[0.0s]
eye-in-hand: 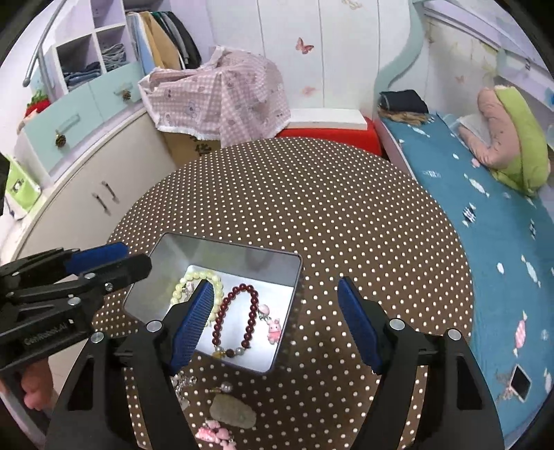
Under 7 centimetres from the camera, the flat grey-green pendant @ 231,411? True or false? False.
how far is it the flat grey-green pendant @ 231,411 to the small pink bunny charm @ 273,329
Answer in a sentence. The Euclidean distance from the flat grey-green pendant @ 231,411 to the small pink bunny charm @ 273,329 measures 9.3 centimetres.
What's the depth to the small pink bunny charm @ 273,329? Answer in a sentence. The depth of the small pink bunny charm @ 273,329 is 18.8 centimetres.
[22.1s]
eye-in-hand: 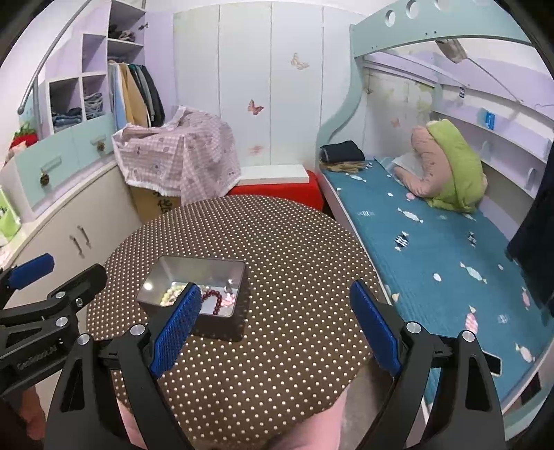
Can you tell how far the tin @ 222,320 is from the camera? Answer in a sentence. Measured from the camera, the tin @ 222,320 is 22.6 centimetres away.
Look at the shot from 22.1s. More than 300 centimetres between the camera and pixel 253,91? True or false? False.
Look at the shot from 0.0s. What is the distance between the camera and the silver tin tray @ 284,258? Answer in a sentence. Relative to the camera, the silver tin tray @ 284,258 sits at a depth of 17.1 centimetres.
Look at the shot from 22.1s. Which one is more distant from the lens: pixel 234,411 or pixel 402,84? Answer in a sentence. Of pixel 234,411 and pixel 402,84, the one sitting further away is pixel 402,84.
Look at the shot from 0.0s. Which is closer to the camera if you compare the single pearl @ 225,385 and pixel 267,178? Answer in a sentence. Of the single pearl @ 225,385 and pixel 267,178, nearest the camera position is the single pearl @ 225,385.
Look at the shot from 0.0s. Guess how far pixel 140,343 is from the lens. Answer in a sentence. Pixel 140,343 is at a depth of 6.0 centimetres.
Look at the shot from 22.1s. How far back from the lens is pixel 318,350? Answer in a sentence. The depth of pixel 318,350 is 24.6 centimetres.
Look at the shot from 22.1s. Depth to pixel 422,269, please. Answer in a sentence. Along the camera's viewing axis, pixel 422,269 is 70.5 centimetres out.
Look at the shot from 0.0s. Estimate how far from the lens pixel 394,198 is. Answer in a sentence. The range from the camera to pixel 394,198 is 28.0 centimetres.
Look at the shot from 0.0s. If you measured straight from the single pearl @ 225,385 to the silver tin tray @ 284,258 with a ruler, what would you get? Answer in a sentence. The estimated distance from the silver tin tray @ 284,258 to the single pearl @ 225,385 is 13.1 centimetres.
